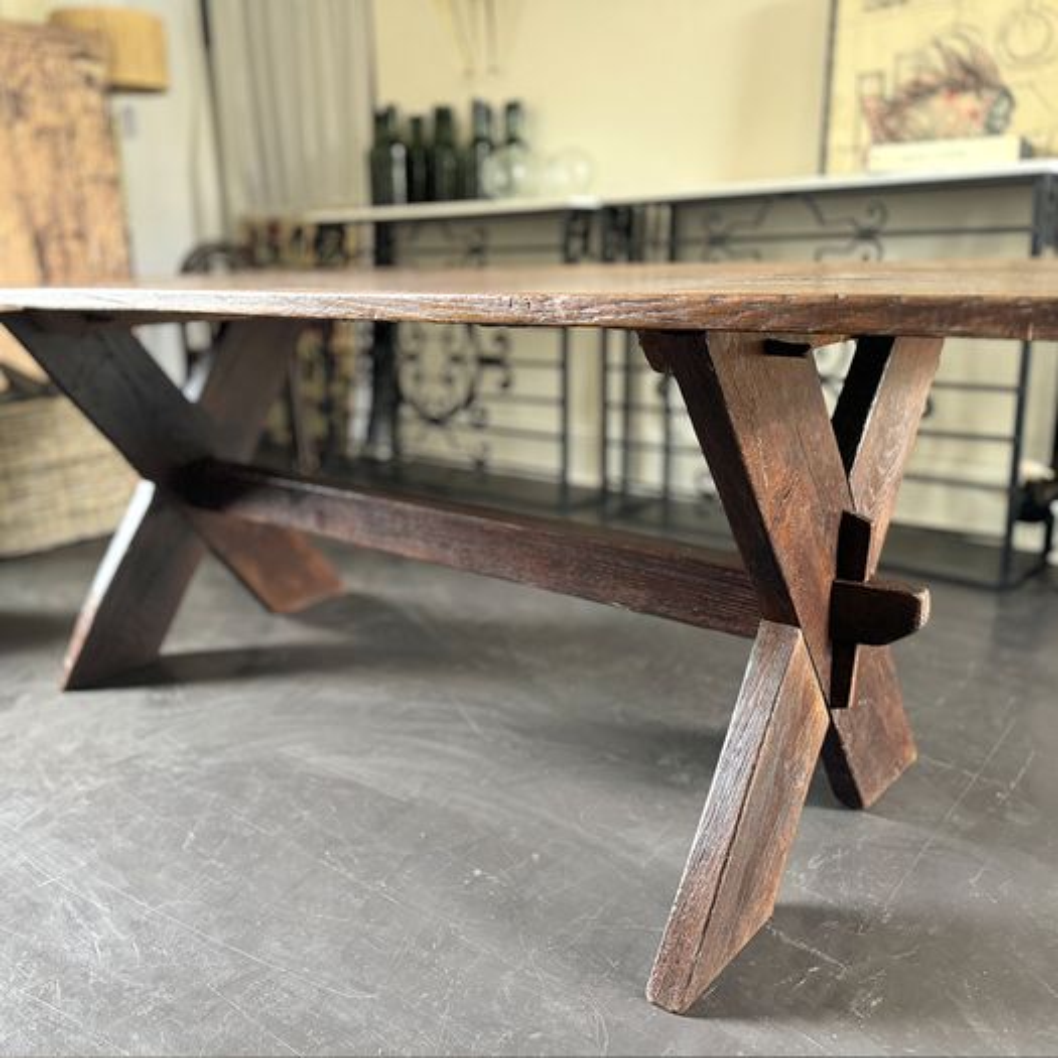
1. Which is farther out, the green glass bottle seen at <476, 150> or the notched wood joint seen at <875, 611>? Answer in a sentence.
I think the green glass bottle.
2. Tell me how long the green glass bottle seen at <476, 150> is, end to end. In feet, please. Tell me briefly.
About 0.9 feet.
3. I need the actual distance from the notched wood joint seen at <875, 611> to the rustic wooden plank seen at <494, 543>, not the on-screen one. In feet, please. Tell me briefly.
~2.0 feet
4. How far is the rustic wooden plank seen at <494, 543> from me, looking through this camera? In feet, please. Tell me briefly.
7.6 feet, roughly.
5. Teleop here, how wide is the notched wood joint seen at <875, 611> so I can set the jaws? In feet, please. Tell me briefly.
Looks like 0.3 feet.
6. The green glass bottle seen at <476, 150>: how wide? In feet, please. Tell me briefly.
Probably around 0.2 feet.
